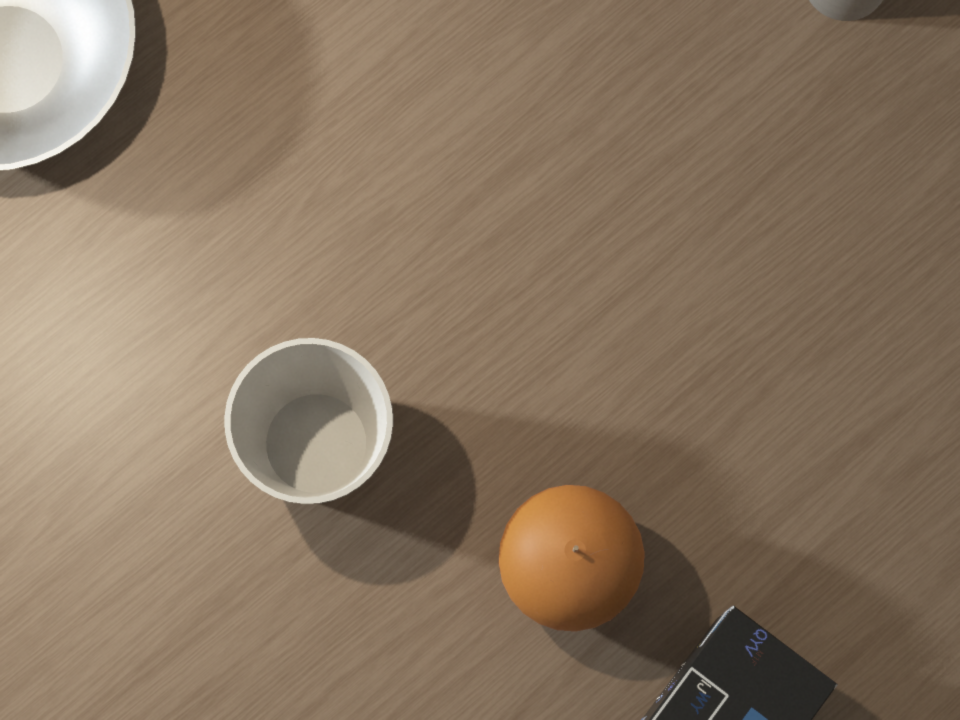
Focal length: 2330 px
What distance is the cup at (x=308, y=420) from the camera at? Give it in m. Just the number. 1.27
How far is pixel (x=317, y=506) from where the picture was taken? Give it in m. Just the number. 1.26
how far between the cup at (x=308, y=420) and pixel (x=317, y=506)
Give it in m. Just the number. 0.05
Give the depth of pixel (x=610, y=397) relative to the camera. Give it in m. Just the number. 1.28
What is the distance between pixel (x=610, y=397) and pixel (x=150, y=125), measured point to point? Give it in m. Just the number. 0.30
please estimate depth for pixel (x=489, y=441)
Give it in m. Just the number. 1.27
